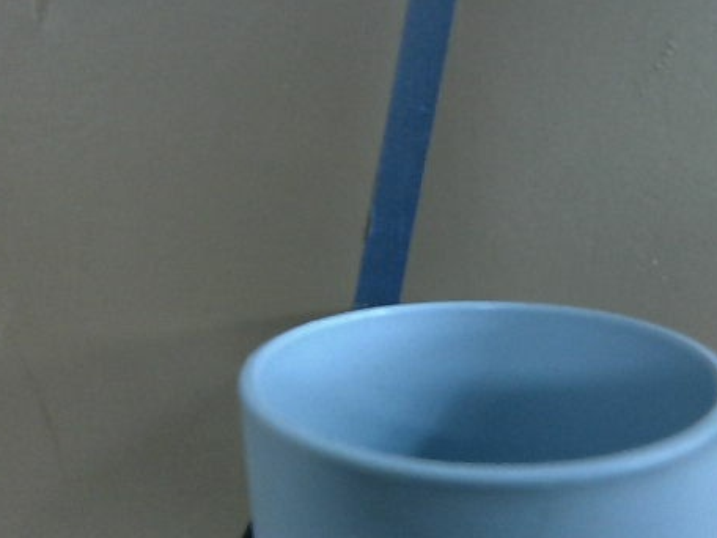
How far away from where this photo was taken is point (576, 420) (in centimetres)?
14.7

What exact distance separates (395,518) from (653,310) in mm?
107

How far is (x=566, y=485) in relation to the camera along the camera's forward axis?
0.10 metres

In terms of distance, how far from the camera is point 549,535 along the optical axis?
0.307ft

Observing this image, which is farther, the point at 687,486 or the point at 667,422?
the point at 667,422

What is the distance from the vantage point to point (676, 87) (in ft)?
0.53

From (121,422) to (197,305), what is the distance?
28 mm

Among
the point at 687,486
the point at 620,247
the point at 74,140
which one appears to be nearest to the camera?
the point at 687,486

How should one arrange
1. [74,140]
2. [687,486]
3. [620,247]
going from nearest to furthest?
[687,486] < [74,140] < [620,247]

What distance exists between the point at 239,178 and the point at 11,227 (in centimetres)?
4.3

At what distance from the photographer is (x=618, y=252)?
16.6 cm

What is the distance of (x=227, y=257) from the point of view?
0.15m

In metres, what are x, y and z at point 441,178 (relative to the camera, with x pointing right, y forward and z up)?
(0.018, 0.156, 0.019)

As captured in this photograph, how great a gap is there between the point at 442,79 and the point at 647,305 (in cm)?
7.2

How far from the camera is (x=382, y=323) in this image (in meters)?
0.15

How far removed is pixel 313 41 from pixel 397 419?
0.08m

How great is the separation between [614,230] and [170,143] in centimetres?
9.8

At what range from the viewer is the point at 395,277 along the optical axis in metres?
0.16

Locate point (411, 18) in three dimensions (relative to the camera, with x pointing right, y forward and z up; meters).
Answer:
(0.011, 0.149, 0.051)

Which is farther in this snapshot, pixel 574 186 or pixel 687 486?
pixel 574 186

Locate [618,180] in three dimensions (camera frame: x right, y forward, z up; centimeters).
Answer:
(5.9, 16.3, 2.0)

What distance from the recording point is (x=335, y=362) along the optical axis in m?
0.15
